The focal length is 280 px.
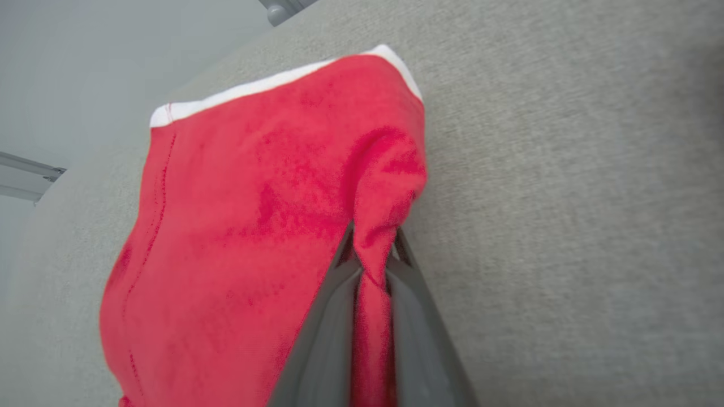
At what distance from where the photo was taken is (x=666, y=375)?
8.6 centimetres

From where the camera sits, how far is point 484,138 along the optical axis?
0.13 meters

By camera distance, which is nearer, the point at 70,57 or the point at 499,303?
the point at 499,303

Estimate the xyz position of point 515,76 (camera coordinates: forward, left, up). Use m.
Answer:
(0.135, -0.075, 0.062)

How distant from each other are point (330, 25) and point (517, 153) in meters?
0.18

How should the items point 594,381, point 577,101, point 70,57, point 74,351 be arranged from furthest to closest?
1. point 70,57
2. point 74,351
3. point 577,101
4. point 594,381

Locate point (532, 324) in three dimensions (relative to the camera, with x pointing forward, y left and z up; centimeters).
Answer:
(10.5, -6.5, -4.6)

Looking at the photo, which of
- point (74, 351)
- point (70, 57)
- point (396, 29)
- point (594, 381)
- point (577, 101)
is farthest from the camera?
point (70, 57)

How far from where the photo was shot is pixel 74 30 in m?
0.48

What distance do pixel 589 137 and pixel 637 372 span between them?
89mm

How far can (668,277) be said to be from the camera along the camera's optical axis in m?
0.09

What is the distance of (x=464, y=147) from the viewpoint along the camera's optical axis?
135 mm

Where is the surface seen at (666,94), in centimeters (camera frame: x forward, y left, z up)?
(10.7, -12.4, 4.5)

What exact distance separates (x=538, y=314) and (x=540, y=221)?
0.04 m

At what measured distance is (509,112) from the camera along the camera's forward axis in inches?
5.16

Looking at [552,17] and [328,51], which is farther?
[328,51]

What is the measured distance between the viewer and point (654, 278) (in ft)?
0.31

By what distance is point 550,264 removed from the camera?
10.8cm

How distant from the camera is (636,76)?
0.11 m

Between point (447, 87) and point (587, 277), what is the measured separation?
0.354 ft

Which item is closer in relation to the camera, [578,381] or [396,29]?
[578,381]

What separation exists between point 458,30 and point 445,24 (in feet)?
0.03
